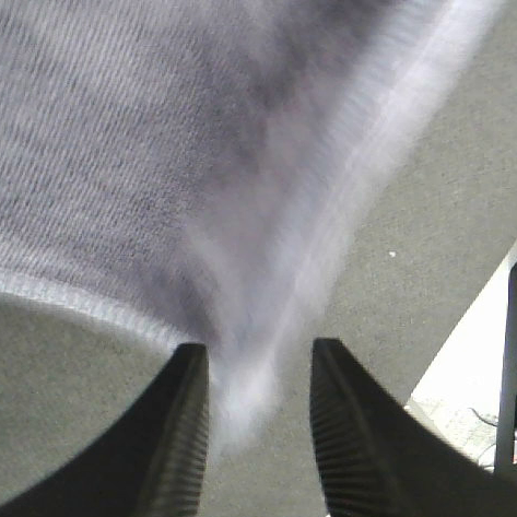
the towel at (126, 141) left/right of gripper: Left
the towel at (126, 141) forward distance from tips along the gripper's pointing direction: 4.3 cm
